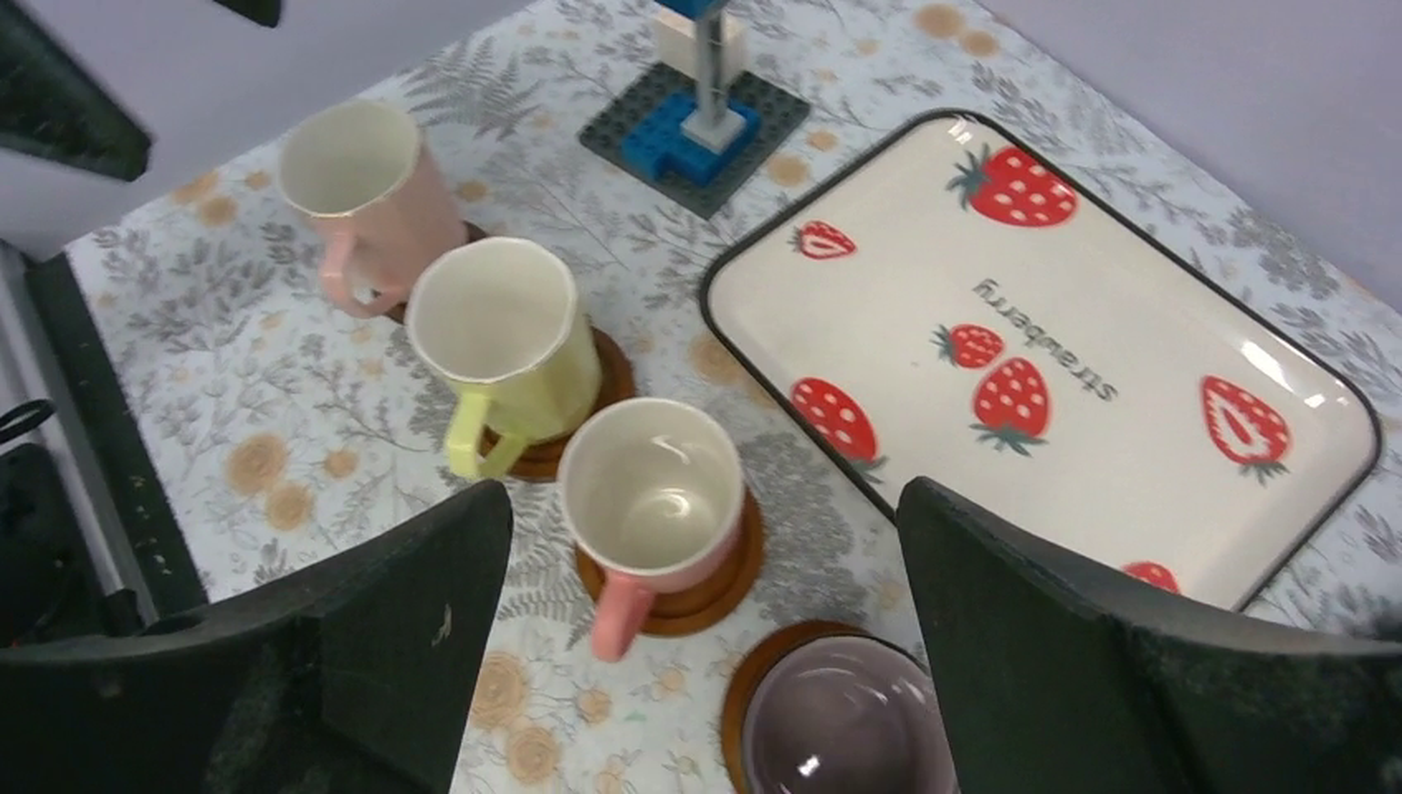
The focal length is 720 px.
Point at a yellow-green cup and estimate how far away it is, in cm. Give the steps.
Location: (493, 318)
Edges: (471, 243), (534, 442)
Size in pixels = √((534 − 471)² + (442 − 243)²) = 209 px
Real size ≈ 11.1 cm
Depth = focal length × real size / size in pixels = 720 × 11.1 / 209 = 38.2 cm
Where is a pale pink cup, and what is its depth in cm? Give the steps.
Location: (357, 172)
Edges: (316, 229), (438, 173)
Size in pixels = √((438 − 316)² + (229 − 173)²) = 134 px
Real size ≈ 7.4 cm
Depth = focal length × real size / size in pixels = 720 × 7.4 / 134 = 39.8 cm
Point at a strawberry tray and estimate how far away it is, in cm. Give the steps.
Location: (986, 339)
Edges: (791, 208), (1279, 566)
Size in pixels = √((1279 − 791)² + (566 − 208)²) = 605 px
Real size ≈ 36.2 cm
Depth = focal length × real size / size in pixels = 720 × 36.2 / 605 = 43.1 cm
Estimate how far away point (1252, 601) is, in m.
0.384
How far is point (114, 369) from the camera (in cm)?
49.0
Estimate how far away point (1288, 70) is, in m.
0.434
